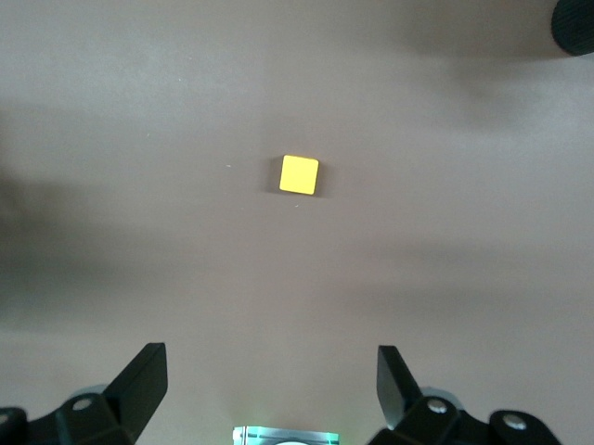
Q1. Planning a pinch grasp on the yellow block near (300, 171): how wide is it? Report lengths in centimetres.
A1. ~4.9 centimetres.

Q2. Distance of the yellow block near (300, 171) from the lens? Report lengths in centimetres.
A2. ~51.3 centimetres.

